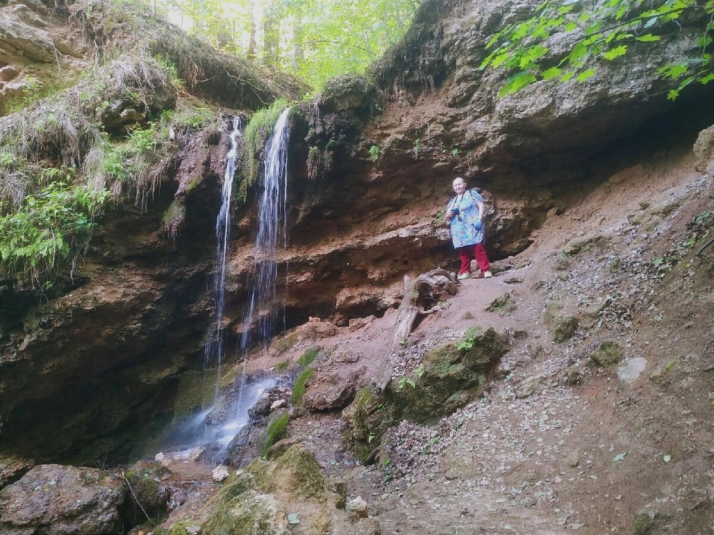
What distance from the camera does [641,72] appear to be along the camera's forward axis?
712cm

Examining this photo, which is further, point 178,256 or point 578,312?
point 178,256

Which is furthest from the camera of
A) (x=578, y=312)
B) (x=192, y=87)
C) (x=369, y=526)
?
(x=192, y=87)

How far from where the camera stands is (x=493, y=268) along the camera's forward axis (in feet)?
27.0

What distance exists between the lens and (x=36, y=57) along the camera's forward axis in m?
11.1

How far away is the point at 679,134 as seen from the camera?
25.9ft

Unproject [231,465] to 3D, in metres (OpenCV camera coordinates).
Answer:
(-1.92, 3.03, 6.55)

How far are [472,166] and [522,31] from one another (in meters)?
5.39

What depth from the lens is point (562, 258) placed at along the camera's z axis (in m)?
6.56

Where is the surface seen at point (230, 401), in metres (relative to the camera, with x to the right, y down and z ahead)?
(-2.52, 2.67, 8.50)

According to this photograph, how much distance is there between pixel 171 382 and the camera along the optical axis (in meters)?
10.1

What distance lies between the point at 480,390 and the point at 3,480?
899 cm

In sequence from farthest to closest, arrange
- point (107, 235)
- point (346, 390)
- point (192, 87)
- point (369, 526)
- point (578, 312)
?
point (192, 87) > point (107, 235) > point (346, 390) > point (578, 312) > point (369, 526)

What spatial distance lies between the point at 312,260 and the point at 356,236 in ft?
3.76

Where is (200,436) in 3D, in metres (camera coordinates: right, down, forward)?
(-3.05, 3.29, 8.34)

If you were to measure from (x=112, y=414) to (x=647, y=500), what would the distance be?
10.3 metres

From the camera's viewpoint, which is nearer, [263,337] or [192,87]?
[263,337]

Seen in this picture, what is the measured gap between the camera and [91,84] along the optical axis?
1042cm

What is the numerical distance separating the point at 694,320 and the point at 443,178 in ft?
21.4

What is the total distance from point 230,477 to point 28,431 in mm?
8417

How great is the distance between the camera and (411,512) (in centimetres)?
353

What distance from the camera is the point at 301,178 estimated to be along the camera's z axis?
9.59 metres

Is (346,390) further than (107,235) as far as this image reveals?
No
